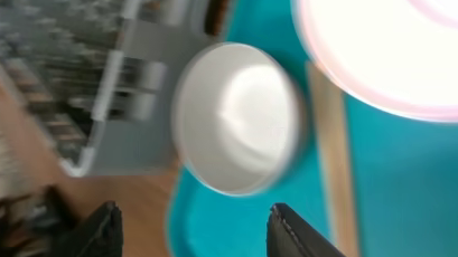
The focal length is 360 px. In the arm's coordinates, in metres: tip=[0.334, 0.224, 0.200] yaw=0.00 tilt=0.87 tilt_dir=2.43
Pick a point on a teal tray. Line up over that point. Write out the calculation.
Teal tray: pixel (456, 180)
Spot straight below the gripper: (396, 161)
Offset right in the picture: about 0.033 m
Offset up in the picture: about -0.009 m
Picture right, in the arm's axes = (cos(yaw), sin(yaw)) = (cos(0.00), sin(0.00)) = (1.000, 0.000)
Picture up, in the arm's axes = (-sin(yaw), cos(yaw)) = (0.000, 1.000)
Move = offset right * picture right + offset up * picture up = 0.033 * (1.000, 0.000) + (-0.009) * (0.000, 1.000) = (0.033, -0.009) m
Goal = tip + move = (0.334, 0.224) + (0.033, -0.009) = (0.367, 0.215) m
Distance to move = sqrt(0.033^2 + (-0.009)^2) = 0.034 m
Lined up to begin with (within 0.02 m)? 0.034 >= 0.02, so no
